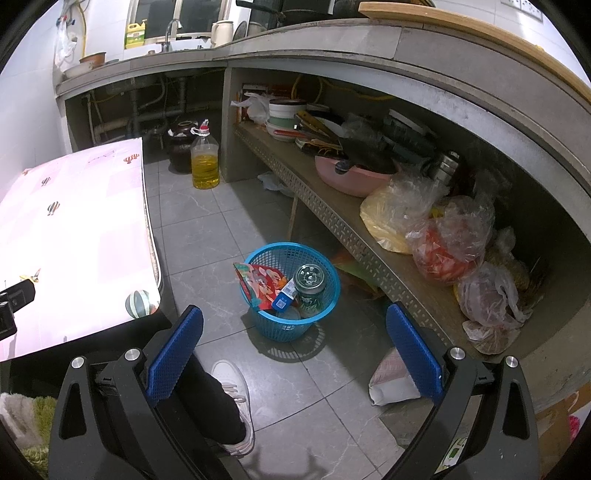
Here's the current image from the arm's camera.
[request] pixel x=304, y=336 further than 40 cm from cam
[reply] yes
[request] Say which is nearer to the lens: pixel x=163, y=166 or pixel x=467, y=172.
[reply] pixel x=467, y=172
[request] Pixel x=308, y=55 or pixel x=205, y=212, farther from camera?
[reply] pixel x=205, y=212
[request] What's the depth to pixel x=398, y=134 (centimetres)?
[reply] ~62.3 cm
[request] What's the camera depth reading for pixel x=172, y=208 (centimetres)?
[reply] ~102.7 cm
